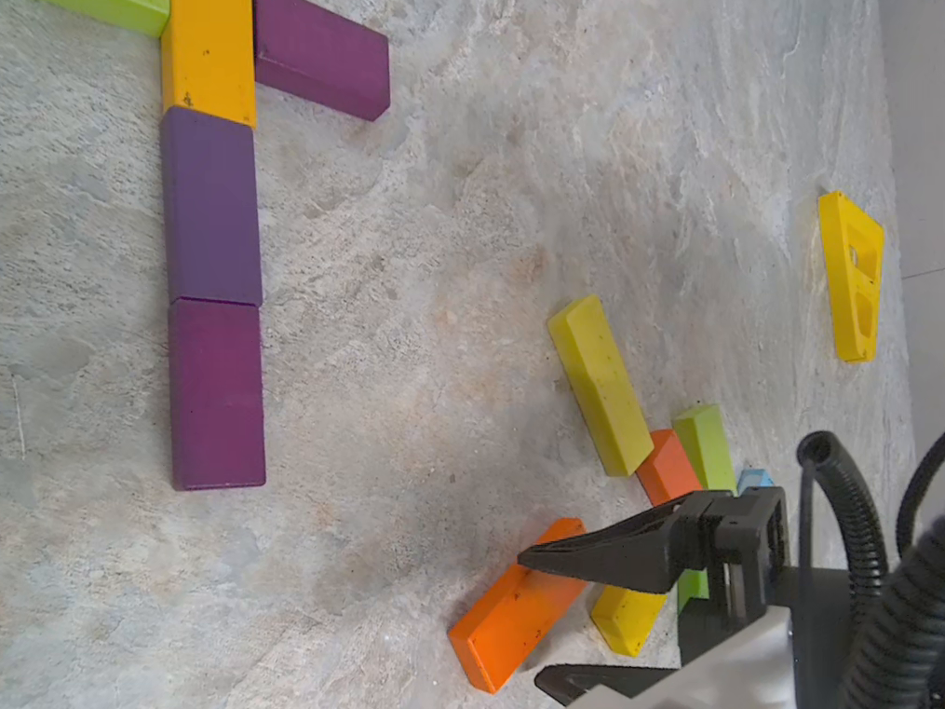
I need the actual distance from the orange-yellow block at (x=526, y=601) to the purple block at (x=321, y=58), not the on-screen one.
22.4 cm
How long is the purple block at (x=321, y=58) in reality?
5.6 cm
Please estimate the real-world length of the orange-yellow block at (x=526, y=601), taking its longest visible dimension.
5.6 cm
Check which of the purple block at (x=321, y=58) and the orange-yellow block at (x=526, y=601) is farther from the camera.
the orange-yellow block
